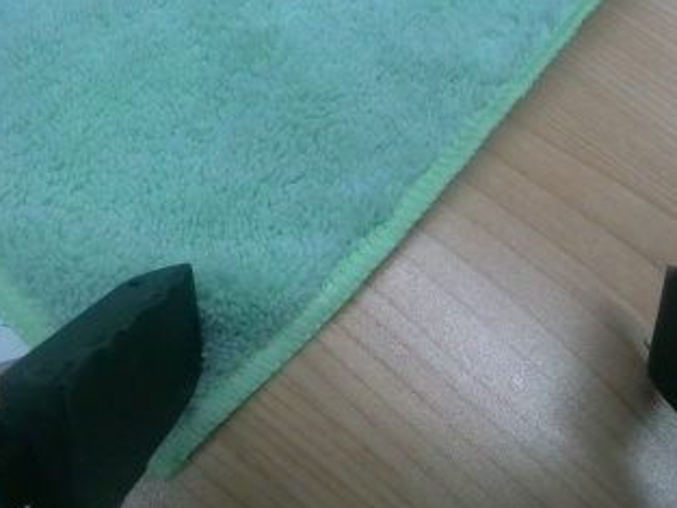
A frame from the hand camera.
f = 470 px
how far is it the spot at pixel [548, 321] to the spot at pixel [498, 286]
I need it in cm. 1.3
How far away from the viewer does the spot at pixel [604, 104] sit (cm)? 11.8
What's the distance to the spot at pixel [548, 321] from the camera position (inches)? 3.9
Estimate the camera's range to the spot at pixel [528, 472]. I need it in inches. 3.5
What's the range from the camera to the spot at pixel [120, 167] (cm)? 11.9
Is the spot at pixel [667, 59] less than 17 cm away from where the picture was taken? Yes
